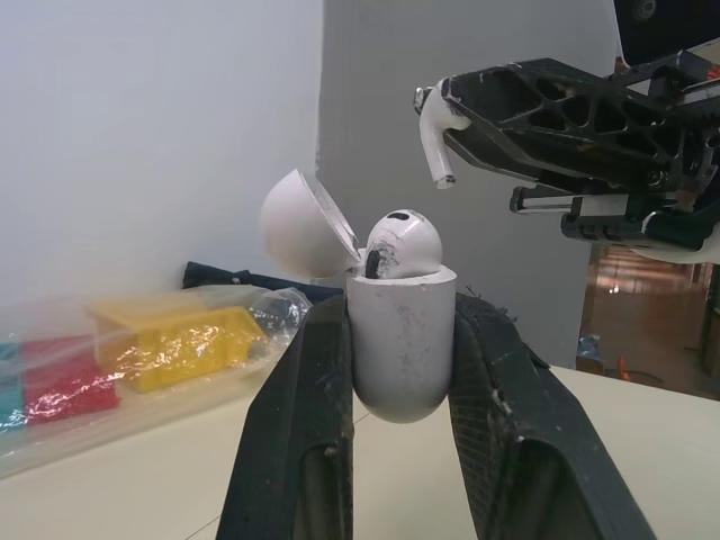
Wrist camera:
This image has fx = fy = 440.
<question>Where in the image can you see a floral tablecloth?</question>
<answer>This photo doesn't show any floral tablecloth.</answer>
